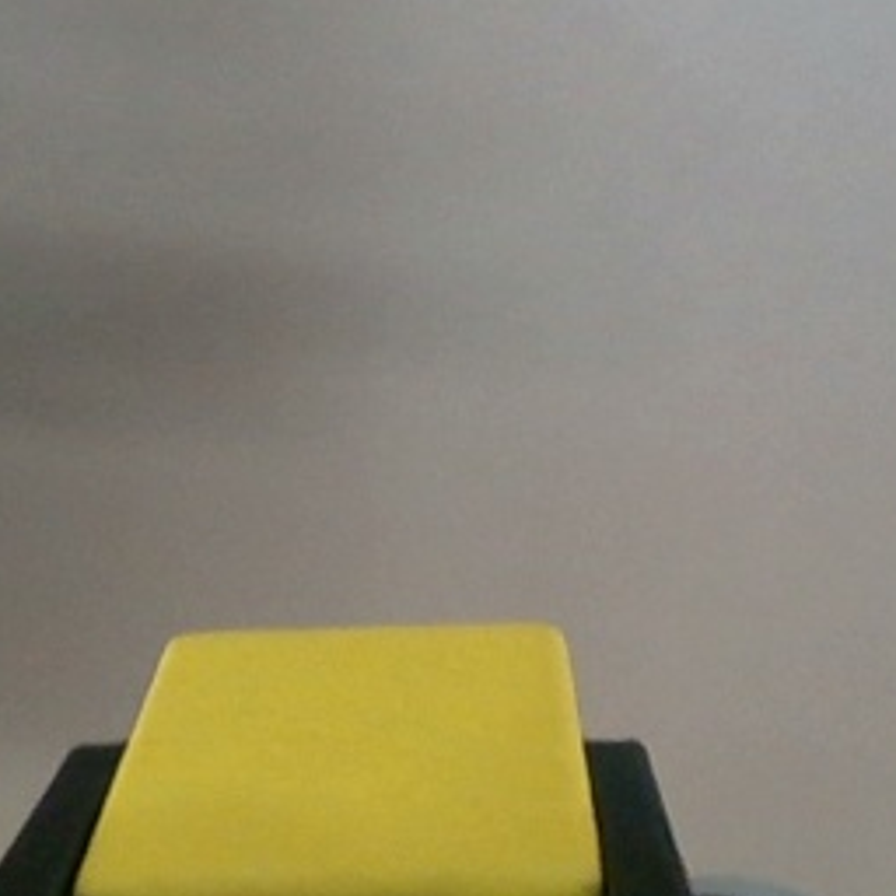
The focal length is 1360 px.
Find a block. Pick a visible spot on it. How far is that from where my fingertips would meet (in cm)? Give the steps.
Where the fingertips would meet: at (356, 803), depth ≈ 16.4 cm
Block: at (341, 869), depth ≈ 13.7 cm
Ahead = object depth - fingertip depth = 13.7 - 16.4 = -2.7 cm
Right of the fingertips ≈ 0.0 cm
Down from the fingertips ≈ -0.3 cm
Total distance = sqrt(ahead^2 + right^2 + down^2) = sqrt((-2.7)^2 + 0.0^2 + (-0.3)^2) = 2.7 cm
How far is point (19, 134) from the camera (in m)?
0.43
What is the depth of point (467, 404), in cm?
45.2
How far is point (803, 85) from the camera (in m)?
0.41
